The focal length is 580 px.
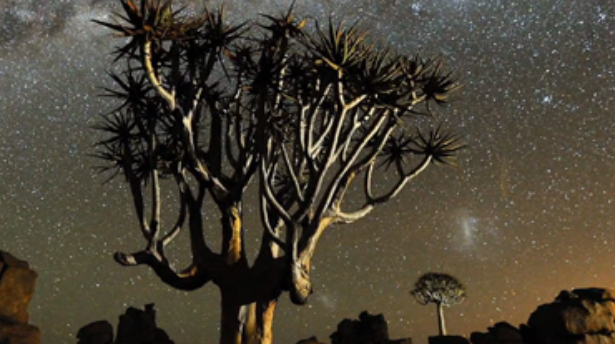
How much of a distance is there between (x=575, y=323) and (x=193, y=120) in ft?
24.2

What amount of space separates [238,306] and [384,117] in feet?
13.3

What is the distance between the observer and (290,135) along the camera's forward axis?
11.6 m

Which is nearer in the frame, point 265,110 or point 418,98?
point 265,110

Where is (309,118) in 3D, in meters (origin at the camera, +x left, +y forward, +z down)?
(-0.03, 9.33, -0.86)

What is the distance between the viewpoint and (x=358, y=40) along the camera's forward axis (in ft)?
31.1

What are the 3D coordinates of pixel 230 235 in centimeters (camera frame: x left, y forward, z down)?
(129, 954, 105)

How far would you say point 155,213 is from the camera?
9533mm

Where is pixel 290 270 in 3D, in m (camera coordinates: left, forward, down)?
(0.25, 8.01, 1.36)

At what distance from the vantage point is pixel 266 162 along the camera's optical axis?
934 centimetres

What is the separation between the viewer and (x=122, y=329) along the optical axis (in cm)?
2011

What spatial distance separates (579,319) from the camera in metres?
10.1

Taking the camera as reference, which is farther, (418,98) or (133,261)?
(418,98)

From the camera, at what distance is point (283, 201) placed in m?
10.3

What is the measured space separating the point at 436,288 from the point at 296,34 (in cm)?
2959

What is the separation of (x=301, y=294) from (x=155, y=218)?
302 centimetres

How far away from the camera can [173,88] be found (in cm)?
958

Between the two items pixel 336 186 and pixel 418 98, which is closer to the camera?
pixel 336 186

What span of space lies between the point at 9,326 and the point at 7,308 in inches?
15.4

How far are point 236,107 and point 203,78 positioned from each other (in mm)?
759

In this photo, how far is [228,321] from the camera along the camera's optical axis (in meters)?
8.80
